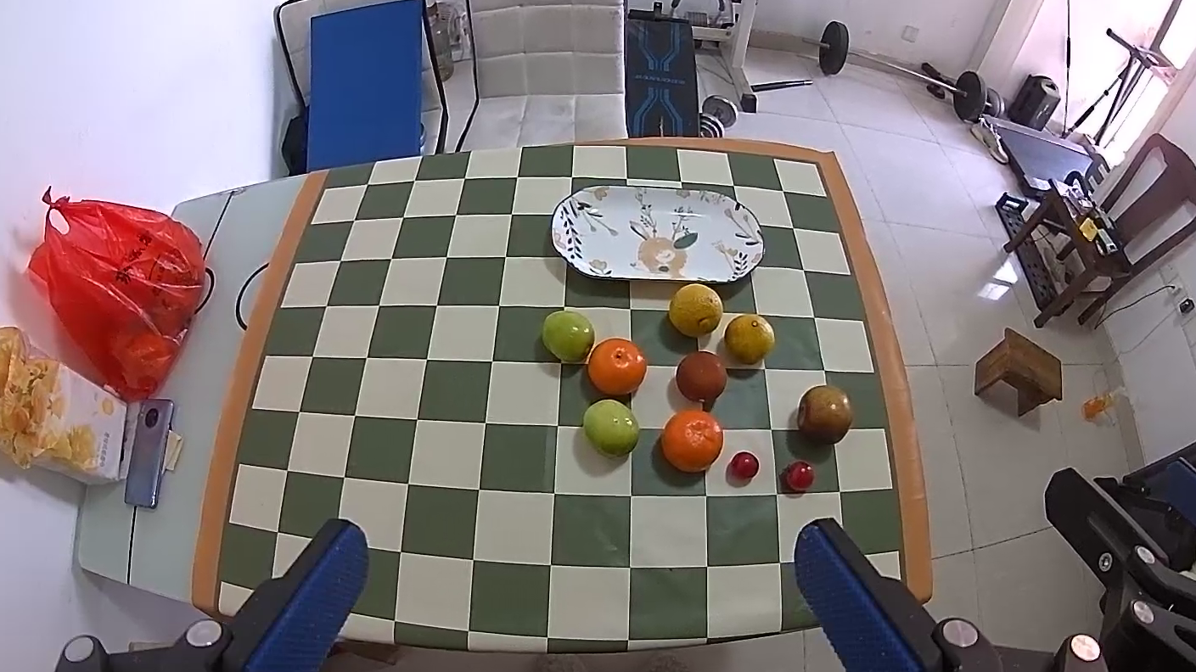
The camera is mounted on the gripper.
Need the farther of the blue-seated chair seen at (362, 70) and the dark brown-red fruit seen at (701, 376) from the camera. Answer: the blue-seated chair
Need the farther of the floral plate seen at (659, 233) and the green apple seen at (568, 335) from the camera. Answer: the floral plate
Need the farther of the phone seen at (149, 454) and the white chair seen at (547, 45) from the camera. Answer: the white chair
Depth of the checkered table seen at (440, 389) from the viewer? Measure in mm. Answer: 583 mm
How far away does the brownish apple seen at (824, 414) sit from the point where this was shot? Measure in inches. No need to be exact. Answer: 20 in
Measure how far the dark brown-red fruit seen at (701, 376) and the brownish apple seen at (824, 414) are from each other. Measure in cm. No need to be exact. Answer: 14 cm
